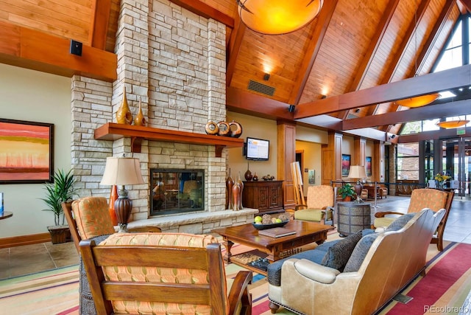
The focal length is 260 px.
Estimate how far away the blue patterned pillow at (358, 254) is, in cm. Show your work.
Edges: (371, 233), (349, 272)
Real span ≈ 30.7 cm
Apparent span = √((371 - 349)² + (272 - 233)²) = 45 px
Depth = focal length · real span / apparent span = 260 · 30.7 / 45 = 177.4 cm
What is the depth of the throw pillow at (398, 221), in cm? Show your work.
Edges: (384, 230), (416, 213)
Real span ≈ 31.0 cm
Apparent span = √((416 - 384)² + (230 - 213)²) = 36 px
Depth = focal length · real span / apparent span = 260 · 31.0 / 36 = 223.9 cm
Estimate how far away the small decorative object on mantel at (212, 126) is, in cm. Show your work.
Edges: (204, 128), (219, 128)
Real span ≈ 29.3 cm
Apparent span = 219 - 204 = 15 px
Depth = focal length · real span / apparent span = 260 · 29.3 / 15 = 507.9 cm
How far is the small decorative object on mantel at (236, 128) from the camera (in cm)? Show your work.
Edges: (235, 121), (235, 137)
Real span ≈ 35.4 cm
Apparent span = 137 - 121 = 16 px
Depth = focal length · real span / apparent span = 260 · 35.4 / 16 = 575.2 cm
